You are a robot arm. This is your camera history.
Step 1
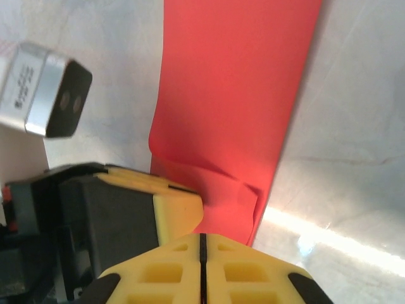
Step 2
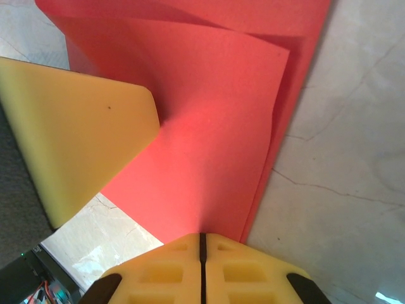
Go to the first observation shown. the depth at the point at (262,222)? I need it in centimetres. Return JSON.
{"value_cm": 13.7}
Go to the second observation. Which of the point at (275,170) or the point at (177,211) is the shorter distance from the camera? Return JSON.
{"value": "point at (275,170)"}
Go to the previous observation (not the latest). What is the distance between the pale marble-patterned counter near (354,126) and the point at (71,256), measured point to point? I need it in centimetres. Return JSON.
{"value_cm": 14.7}
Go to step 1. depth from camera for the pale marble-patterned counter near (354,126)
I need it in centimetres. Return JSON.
{"value_cm": 10.0}
